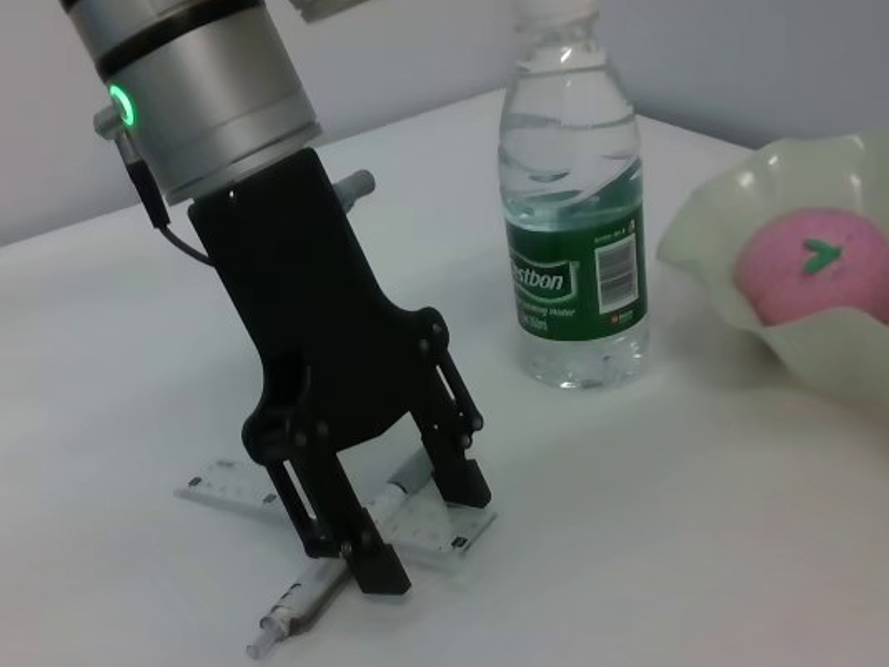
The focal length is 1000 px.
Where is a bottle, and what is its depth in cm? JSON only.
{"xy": [575, 243], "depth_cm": 42.2}
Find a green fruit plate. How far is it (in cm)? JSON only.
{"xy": [718, 243], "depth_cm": 47.3}
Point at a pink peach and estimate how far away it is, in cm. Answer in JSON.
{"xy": [809, 268], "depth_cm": 42.2}
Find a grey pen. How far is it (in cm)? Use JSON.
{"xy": [312, 601], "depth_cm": 36.8}
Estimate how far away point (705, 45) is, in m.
0.702
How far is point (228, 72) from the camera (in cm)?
30.0
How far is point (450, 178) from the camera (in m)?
0.739
